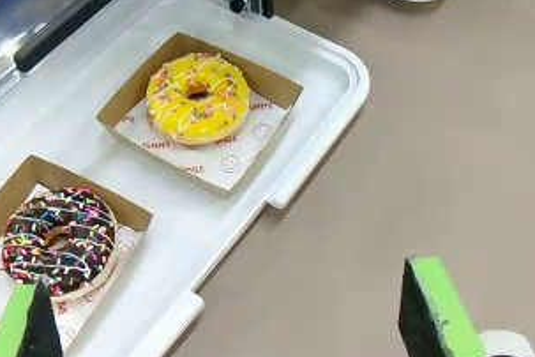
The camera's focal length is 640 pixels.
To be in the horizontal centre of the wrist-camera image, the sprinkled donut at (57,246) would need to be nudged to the right.
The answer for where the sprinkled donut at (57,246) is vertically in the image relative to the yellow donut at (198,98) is down.
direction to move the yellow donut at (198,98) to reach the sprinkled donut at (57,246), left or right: left
